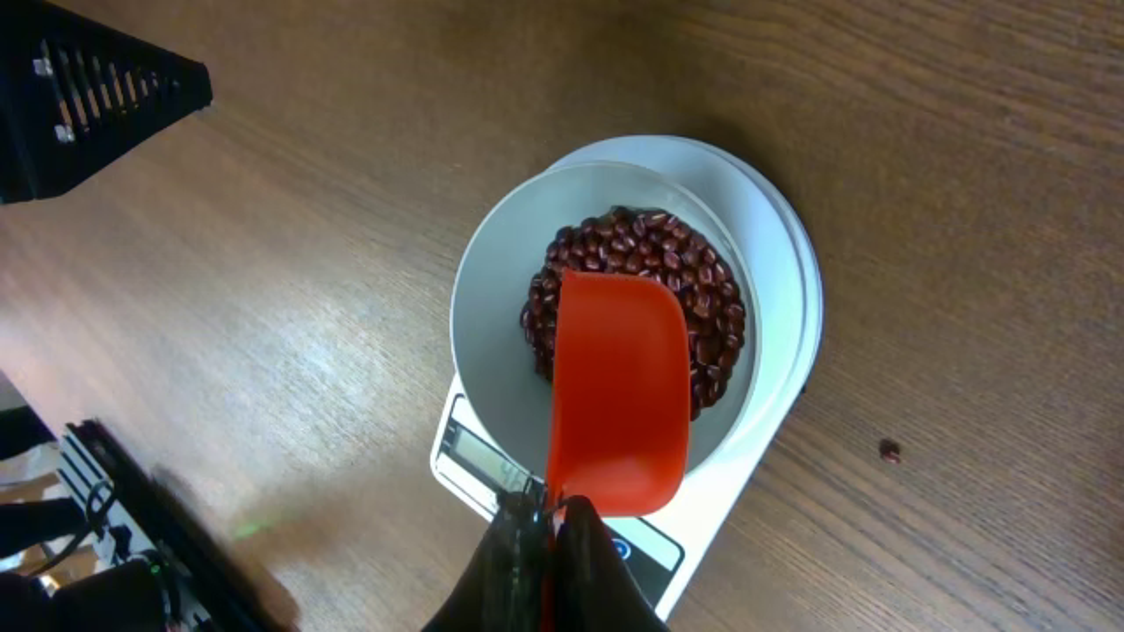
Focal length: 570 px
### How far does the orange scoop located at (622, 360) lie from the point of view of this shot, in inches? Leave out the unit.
4.2

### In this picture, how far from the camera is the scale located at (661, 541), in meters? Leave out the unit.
0.261

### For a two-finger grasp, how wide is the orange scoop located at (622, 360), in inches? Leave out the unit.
1.0

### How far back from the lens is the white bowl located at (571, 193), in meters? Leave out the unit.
0.221

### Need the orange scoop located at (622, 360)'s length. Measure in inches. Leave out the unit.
1.8

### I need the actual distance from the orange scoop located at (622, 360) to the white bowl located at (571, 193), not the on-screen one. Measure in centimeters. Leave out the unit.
12.7

